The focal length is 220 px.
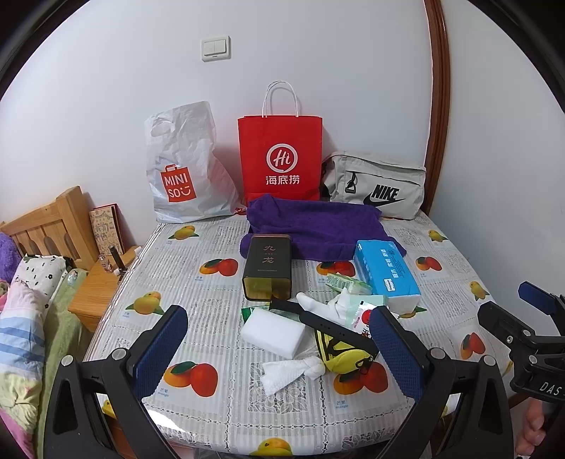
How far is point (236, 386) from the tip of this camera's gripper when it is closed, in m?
0.208

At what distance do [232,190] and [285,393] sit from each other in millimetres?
526

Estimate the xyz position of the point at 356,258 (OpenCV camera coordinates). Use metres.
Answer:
(0.164, 0.029, 0.436)

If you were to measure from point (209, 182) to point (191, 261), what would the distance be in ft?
0.664

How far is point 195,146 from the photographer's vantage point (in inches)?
17.93

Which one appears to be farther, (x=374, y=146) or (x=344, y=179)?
(x=374, y=146)

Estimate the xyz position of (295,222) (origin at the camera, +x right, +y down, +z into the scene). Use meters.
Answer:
(0.043, -0.061, 0.574)

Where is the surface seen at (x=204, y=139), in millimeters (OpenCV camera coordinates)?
(-179, -254, 455)

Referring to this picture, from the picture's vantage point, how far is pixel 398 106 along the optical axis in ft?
1.879

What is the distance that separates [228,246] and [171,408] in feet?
1.214

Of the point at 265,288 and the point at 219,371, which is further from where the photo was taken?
the point at 265,288

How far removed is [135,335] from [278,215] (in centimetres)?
44.4

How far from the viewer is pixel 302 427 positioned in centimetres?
20.2

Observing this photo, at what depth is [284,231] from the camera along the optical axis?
52.7cm

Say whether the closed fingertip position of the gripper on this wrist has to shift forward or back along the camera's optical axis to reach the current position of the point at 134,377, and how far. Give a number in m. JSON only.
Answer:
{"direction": "back", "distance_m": 0.076}

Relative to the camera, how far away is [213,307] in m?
0.365

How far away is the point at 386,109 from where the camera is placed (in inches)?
22.94

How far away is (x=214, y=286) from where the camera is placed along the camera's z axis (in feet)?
1.331

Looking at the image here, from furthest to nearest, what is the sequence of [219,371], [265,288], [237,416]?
[265,288]
[219,371]
[237,416]

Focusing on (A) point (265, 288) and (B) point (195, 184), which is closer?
(A) point (265, 288)

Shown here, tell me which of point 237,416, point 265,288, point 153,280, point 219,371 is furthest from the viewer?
point 153,280

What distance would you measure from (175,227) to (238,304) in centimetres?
33.5

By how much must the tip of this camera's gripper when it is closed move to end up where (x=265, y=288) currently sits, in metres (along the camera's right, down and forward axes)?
(-0.023, 0.037, 0.227)

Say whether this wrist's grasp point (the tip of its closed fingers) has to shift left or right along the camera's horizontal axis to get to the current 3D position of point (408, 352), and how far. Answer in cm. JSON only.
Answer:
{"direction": "right", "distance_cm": 5.2}

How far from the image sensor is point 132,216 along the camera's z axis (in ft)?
2.425

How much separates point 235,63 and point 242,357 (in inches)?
29.43

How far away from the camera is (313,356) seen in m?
0.273
